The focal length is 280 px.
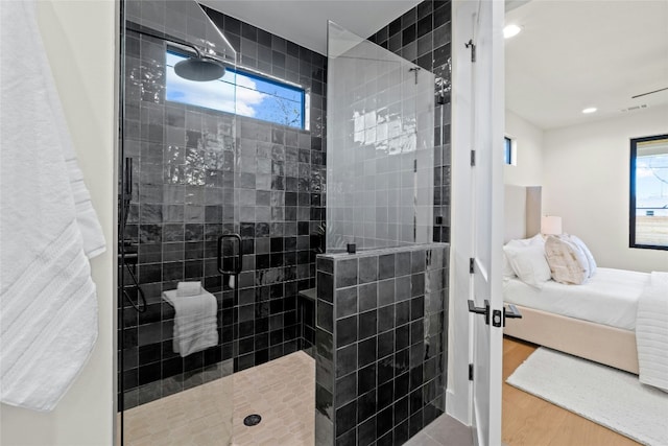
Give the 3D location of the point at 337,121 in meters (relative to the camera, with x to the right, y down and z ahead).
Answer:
(0.02, -0.58, 1.63)

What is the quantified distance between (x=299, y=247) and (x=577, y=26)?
293 centimetres

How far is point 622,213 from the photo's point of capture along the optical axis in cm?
414

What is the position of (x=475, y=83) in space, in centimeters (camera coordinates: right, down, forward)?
(83, -82, 168)

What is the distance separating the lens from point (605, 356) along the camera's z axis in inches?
97.7

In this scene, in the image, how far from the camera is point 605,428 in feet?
5.94

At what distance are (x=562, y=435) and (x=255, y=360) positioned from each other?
222 centimetres

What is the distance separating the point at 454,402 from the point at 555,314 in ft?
5.49

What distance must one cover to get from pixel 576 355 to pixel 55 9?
392cm

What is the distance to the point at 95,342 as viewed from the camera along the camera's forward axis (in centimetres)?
59

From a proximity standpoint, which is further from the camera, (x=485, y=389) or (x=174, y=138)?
(x=174, y=138)

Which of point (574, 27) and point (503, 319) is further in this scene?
point (574, 27)

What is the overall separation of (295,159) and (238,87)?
30.0 inches

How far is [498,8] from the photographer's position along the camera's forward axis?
1.03m

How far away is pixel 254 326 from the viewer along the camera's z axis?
2.49 metres

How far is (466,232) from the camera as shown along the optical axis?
72.0 inches

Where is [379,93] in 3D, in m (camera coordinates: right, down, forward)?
(0.28, -0.81, 1.78)

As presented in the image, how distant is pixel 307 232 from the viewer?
2.84 meters

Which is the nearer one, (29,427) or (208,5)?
(29,427)

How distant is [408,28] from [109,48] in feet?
7.11

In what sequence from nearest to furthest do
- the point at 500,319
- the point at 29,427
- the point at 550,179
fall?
the point at 29,427
the point at 500,319
the point at 550,179

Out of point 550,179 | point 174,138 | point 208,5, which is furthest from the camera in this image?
point 550,179

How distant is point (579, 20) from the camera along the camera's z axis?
7.12ft
